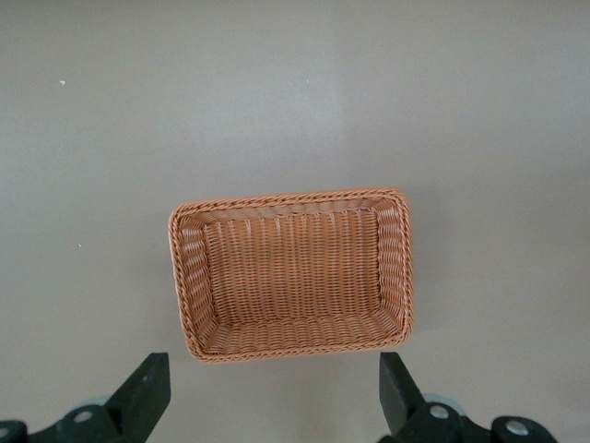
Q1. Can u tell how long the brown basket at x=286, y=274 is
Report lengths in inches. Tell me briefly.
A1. Looks like 13.5 inches.

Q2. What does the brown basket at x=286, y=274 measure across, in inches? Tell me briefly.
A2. Around 9.5 inches across.

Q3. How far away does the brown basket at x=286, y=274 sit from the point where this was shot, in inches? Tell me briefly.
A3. Maybe 22.7 inches.

